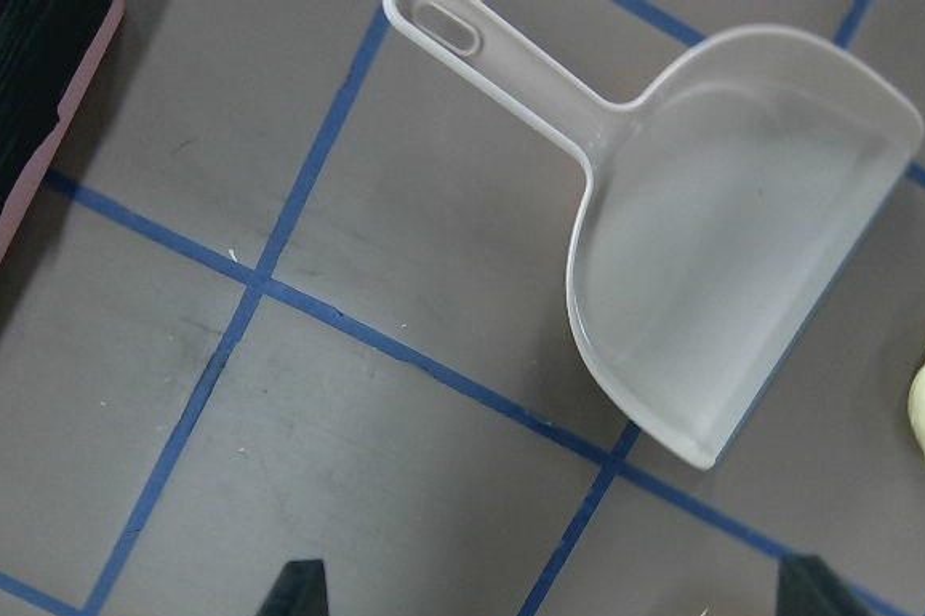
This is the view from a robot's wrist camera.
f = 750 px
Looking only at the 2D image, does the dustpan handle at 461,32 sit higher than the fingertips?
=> Yes.
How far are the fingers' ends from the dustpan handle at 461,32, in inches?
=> 14 in.
